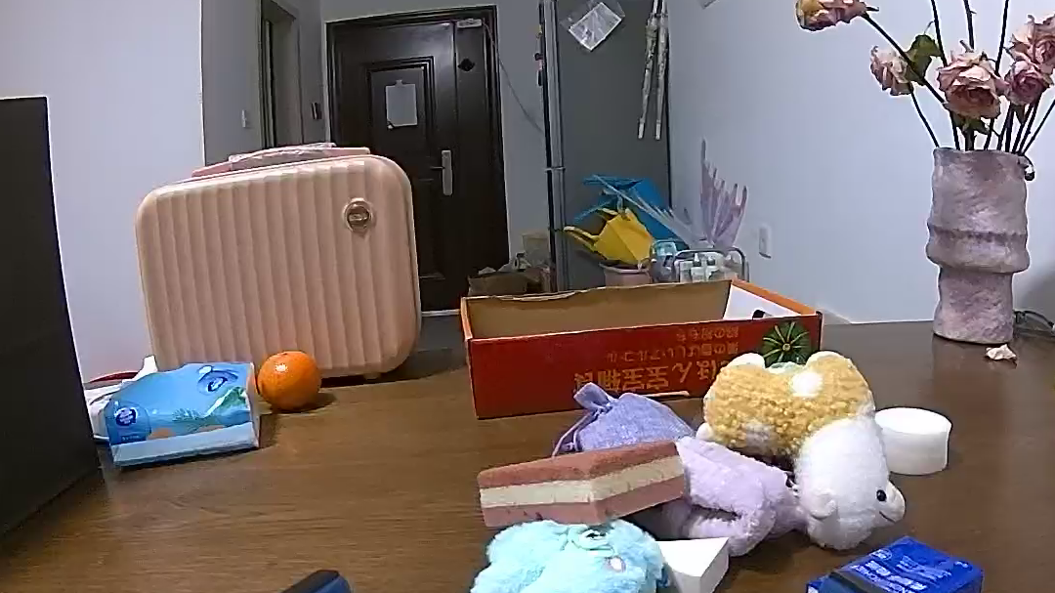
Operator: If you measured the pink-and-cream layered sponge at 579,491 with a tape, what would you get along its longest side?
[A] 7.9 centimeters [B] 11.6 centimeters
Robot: B
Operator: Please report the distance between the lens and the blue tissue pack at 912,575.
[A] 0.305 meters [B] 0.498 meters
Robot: A
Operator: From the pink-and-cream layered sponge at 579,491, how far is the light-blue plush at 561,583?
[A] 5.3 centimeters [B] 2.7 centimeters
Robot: A
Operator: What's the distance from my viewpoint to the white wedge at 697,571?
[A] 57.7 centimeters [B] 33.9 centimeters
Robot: B
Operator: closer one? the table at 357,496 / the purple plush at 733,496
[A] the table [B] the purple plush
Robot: B
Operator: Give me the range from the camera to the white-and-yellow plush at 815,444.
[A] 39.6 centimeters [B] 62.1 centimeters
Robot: A
